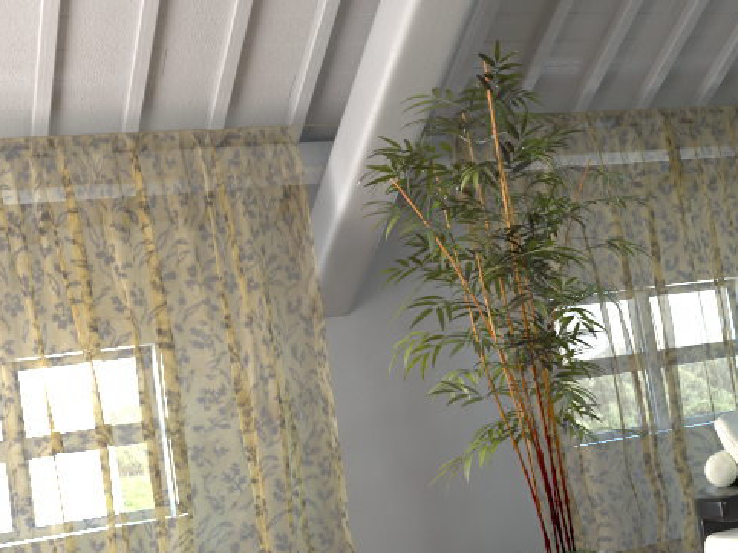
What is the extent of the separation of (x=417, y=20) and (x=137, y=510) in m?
7.85

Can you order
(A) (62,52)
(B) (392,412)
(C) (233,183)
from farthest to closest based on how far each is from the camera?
(C) (233,183) > (B) (392,412) > (A) (62,52)

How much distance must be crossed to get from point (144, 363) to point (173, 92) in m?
6.32

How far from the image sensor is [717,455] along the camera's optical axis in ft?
16.5

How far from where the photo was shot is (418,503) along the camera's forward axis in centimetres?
789

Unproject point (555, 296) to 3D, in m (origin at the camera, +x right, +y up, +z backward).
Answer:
(0.79, -0.09, -5.73)

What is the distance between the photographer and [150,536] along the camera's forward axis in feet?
42.1

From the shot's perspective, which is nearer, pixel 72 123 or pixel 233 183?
pixel 72 123

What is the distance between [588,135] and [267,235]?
3179 mm

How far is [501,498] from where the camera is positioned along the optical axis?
8065mm

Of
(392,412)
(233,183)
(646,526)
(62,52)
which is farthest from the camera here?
(233,183)

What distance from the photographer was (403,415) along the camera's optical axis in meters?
7.95

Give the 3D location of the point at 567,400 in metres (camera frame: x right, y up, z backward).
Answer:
(0.82, -0.52, -5.60)

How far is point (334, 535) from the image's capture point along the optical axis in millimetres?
12396

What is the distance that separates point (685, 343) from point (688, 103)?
4.59m

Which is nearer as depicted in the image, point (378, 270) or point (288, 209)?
point (378, 270)

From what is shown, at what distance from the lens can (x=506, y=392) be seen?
19.7 ft

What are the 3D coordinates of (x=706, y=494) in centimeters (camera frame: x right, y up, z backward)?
(123, -79, -485)

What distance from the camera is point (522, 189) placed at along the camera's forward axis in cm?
1266

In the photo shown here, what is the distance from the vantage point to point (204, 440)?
42.3 ft

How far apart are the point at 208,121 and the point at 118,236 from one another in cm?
658

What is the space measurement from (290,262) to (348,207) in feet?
19.7

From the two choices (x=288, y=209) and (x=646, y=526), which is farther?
(x=288, y=209)
